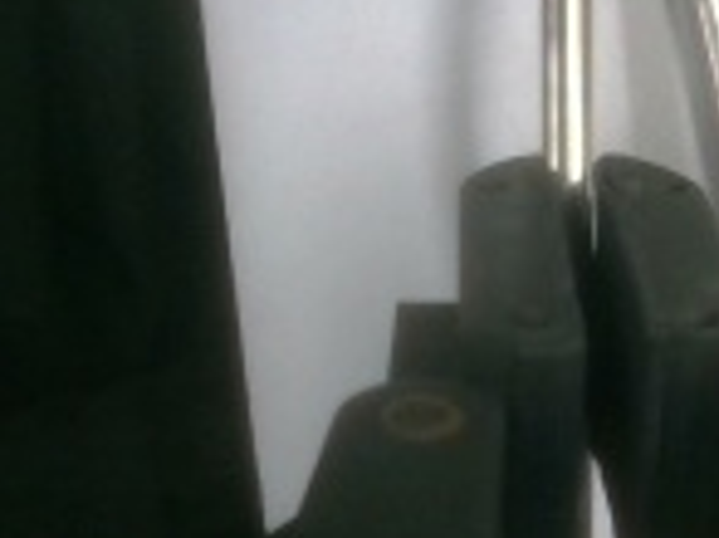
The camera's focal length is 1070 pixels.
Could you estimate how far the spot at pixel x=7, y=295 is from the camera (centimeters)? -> Roughly 23cm.
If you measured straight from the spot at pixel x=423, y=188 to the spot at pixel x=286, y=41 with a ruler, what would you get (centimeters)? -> Roughly 3cm.
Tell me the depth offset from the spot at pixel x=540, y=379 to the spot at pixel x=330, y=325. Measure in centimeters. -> Roughly 7cm.
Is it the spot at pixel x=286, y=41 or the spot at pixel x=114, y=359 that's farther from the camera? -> The spot at pixel x=114, y=359.
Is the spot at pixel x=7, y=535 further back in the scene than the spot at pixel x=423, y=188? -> Yes.
